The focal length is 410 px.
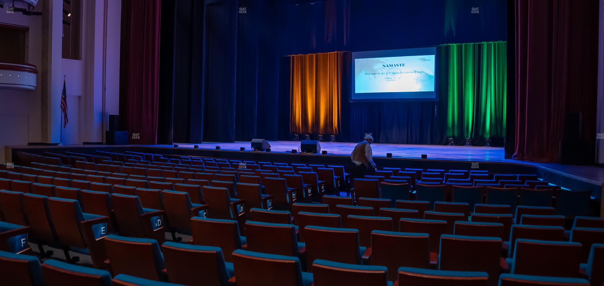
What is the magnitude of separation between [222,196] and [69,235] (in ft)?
5.23

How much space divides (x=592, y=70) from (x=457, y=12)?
26.8 ft

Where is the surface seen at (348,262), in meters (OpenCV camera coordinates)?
(0.33, 0.84, 2.92)

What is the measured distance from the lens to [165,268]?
2.65 m

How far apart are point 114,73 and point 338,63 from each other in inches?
408

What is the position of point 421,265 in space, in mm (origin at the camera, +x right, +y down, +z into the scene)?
(816, 835, 2816)

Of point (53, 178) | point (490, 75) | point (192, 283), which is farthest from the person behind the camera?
point (490, 75)

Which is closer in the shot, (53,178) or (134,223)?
(134,223)

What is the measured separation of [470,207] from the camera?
18.1ft

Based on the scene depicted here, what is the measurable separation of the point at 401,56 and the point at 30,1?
45.3ft

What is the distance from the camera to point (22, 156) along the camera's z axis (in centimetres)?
1095

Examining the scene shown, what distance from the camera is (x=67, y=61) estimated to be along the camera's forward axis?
16.0 meters

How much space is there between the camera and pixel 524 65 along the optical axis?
10.9 meters

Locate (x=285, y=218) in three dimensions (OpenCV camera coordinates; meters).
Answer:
(-0.15, 0.69, 3.78)

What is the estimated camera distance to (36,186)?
4.89 meters

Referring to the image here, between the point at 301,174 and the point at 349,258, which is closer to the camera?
the point at 349,258

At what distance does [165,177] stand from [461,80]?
1580 cm

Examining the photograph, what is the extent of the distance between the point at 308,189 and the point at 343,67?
49.3 feet

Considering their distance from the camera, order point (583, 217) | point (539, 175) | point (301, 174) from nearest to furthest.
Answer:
point (583, 217) → point (301, 174) → point (539, 175)

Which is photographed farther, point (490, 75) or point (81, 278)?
point (490, 75)

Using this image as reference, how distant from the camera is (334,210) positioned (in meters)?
4.74

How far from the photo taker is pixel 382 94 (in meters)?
18.9

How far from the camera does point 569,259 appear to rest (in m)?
2.56
